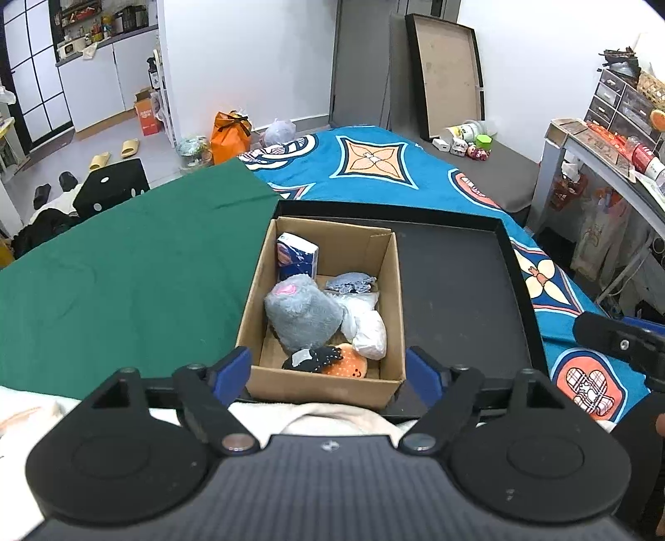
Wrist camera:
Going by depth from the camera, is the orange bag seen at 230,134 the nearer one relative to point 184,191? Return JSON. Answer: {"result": false}
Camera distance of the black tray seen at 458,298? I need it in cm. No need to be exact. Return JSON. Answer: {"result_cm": 43}
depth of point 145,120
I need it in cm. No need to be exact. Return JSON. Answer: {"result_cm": 161}
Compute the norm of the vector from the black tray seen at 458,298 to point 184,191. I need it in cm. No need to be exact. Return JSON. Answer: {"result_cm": 56}
